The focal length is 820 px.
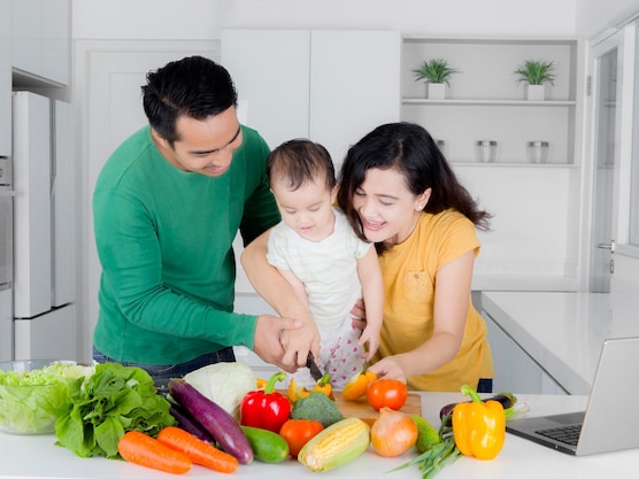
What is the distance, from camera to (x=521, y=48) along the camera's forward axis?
5.01m

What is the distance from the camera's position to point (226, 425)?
1.30m

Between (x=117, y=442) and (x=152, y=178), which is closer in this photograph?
(x=117, y=442)

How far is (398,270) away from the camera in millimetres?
2120

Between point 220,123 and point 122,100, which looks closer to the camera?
point 220,123

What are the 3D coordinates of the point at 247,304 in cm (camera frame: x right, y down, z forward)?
(-40, 36, 457)

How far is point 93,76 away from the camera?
16.8 ft

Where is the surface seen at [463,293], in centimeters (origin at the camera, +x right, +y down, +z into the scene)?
(36, 13, 202)

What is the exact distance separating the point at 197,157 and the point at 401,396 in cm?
69

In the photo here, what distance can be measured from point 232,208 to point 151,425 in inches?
34.0

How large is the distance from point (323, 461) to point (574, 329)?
204cm

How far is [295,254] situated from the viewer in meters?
2.09

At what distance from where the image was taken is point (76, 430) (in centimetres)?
131

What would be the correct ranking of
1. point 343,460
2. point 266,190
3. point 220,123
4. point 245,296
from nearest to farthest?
point 343,460
point 220,123
point 266,190
point 245,296

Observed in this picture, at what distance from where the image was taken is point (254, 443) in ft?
4.29

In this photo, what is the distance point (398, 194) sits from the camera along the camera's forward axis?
1974 mm

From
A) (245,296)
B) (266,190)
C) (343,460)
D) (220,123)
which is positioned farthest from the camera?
(245,296)

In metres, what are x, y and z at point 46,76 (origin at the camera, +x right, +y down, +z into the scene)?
(-1.56, -0.93, 4.71)

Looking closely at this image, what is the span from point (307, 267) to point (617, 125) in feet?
8.83

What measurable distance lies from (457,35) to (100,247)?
3.42 meters

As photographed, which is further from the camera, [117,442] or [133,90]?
[133,90]

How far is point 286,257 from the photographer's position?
2.11 meters

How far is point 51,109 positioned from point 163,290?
2.91 meters
